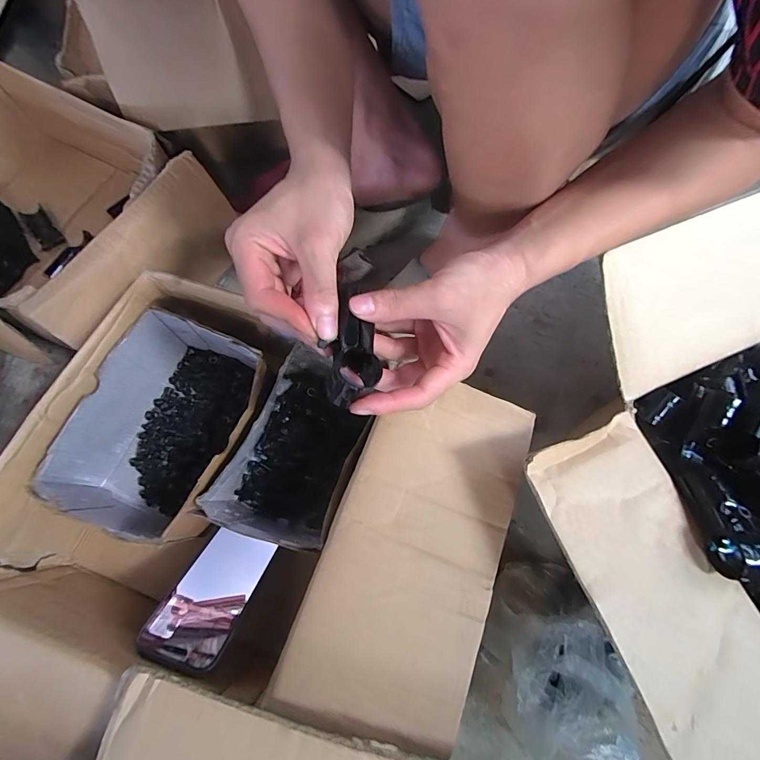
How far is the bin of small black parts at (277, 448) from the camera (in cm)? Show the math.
Edges: (325, 357), (219, 526)
Physical span ≈ 21.4 cm
Span in pixels = √((325 − 219)² + (526 − 357)²) = 199 px
Focal length ≈ 390 px
Distance = focal length × physical span / span in pixels = 390 × 21.4 / 199 = 41.9 cm
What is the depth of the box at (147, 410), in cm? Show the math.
Edges: (211, 329), (89, 523)
Physical span ≈ 24.7 cm
Span in pixels = √((211 − 89)² + (523 − 329)²) = 229 px
Distance = focal length × physical span / span in pixels = 390 × 24.7 / 229 = 42.1 cm
